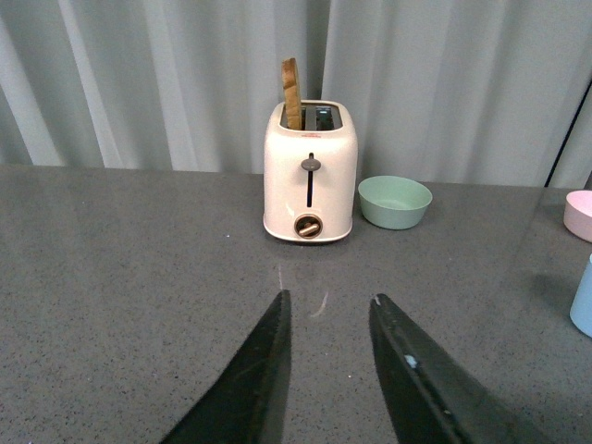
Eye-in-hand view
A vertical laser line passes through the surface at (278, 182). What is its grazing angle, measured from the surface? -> Approx. 1°.
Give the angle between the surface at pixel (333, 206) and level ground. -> Approx. 88°.
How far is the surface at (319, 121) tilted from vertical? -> Approx. 88°.
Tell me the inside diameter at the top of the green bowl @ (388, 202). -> Approx. 12 centimetres.
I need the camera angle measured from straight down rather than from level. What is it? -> Approx. 59°.
